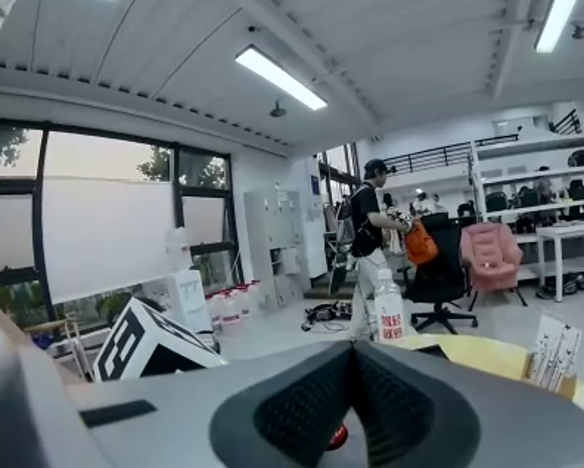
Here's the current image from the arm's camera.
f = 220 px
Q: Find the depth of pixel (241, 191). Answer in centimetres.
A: It's roughly 384.7cm from the lens.
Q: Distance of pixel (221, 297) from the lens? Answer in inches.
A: 109.8in, roughly.
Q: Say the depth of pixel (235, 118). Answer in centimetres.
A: Roughly 326.4cm.
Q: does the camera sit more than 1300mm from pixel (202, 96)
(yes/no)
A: yes
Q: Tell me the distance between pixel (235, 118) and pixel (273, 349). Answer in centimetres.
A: It comes to 313.7cm.
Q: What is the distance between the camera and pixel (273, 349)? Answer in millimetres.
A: 2161mm.
